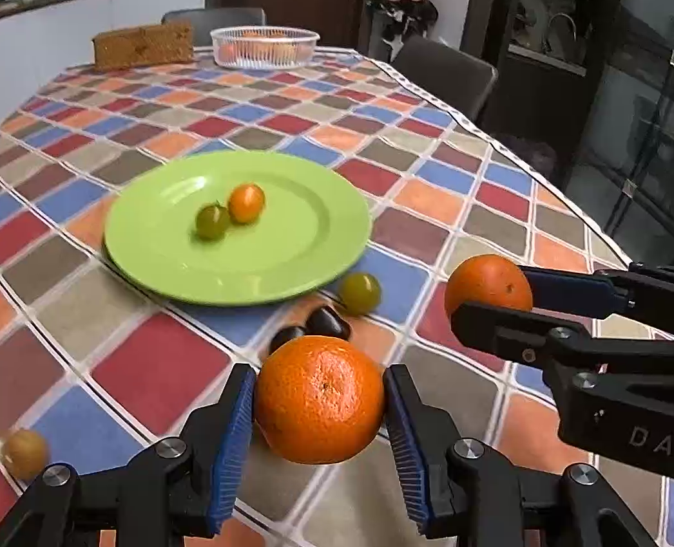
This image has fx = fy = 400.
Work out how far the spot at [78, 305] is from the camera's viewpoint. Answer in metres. About 0.237 m
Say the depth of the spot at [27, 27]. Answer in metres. About 1.121 m
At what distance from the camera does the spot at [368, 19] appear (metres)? About 2.022 m
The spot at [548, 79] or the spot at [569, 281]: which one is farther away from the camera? The spot at [548, 79]
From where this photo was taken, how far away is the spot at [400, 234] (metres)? About 0.350 m
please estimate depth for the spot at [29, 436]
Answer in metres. About 0.142 m
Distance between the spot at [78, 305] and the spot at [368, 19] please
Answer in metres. About 2.389 m
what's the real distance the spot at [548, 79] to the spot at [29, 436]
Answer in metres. About 2.563 m
